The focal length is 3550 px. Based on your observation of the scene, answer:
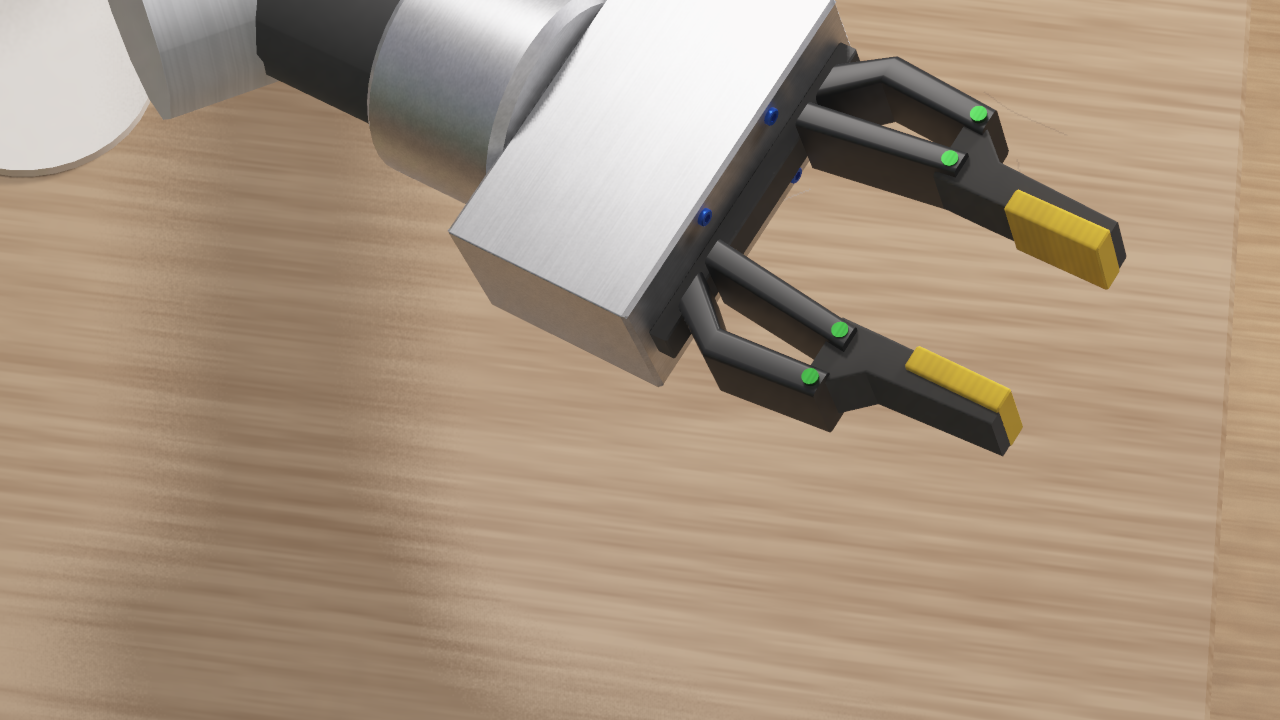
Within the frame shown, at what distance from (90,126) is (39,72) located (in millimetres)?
32

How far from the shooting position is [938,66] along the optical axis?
4.353ft

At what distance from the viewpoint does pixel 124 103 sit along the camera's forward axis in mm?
1308

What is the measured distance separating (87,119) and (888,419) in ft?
1.036

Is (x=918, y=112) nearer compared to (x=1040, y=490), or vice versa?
(x=918, y=112)

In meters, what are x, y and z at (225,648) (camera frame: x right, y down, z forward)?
(-0.139, 0.097, 1.191)

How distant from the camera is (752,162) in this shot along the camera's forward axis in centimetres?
95.9

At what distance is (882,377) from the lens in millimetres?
921

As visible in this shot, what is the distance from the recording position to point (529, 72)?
961mm

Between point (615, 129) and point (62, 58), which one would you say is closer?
point (615, 129)

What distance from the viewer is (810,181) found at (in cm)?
129.8

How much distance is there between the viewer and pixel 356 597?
1.202 metres

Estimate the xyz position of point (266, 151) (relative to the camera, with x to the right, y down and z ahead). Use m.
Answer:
(-0.137, -0.076, 1.302)

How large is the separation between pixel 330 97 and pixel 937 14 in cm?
38.9

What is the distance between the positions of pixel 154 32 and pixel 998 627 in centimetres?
37.4

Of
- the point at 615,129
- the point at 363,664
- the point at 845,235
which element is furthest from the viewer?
the point at 845,235

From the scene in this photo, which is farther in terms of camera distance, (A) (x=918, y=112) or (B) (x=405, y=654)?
(B) (x=405, y=654)

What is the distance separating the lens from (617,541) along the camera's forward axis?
1215 mm

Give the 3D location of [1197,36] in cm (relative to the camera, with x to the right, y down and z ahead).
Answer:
(21.0, -12.2, 133.6)

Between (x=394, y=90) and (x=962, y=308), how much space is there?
349 mm

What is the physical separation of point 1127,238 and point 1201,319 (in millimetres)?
42

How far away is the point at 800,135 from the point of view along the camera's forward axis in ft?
3.157

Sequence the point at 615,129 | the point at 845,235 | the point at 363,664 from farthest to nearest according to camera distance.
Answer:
1. the point at 845,235
2. the point at 363,664
3. the point at 615,129
